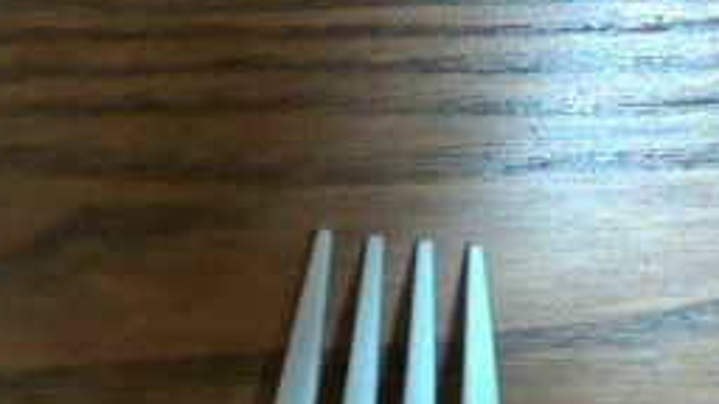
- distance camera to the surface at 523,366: 3.9 inches
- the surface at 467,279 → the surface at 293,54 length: 1.2 inches
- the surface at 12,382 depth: 3.9 inches
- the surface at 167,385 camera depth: 3.9 inches
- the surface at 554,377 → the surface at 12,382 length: 2.3 inches
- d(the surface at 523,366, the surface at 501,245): 0.5 inches
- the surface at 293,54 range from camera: 3.7 inches
